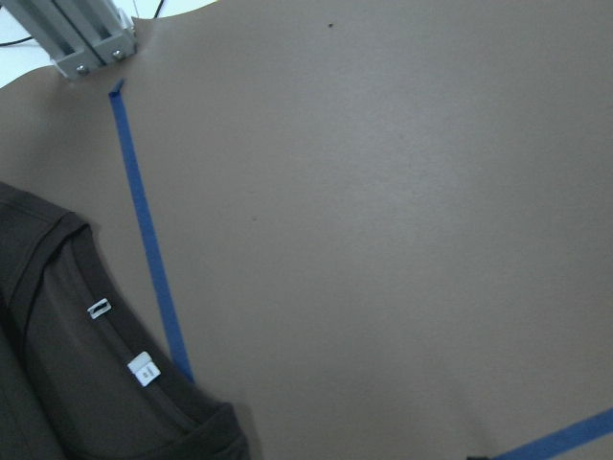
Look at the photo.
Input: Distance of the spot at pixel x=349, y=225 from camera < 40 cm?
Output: Yes.
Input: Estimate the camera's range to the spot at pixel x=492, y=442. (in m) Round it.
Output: 0.23 m.
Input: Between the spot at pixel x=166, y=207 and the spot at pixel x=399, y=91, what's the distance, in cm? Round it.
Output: 19 cm.
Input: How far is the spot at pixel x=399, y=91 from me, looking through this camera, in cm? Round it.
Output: 33 cm.
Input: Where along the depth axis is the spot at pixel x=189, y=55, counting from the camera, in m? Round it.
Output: 0.37 m.
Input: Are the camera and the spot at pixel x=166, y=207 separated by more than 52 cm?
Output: No.
